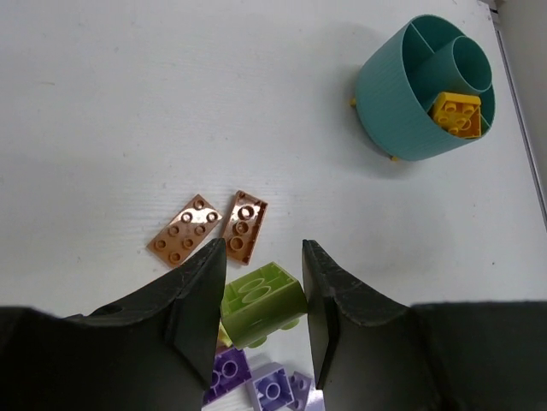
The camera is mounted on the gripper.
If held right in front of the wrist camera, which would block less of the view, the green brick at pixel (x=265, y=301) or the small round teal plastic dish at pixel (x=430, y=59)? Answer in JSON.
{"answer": "the green brick"}
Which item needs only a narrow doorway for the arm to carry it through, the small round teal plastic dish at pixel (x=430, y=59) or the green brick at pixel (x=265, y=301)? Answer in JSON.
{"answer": "the green brick"}
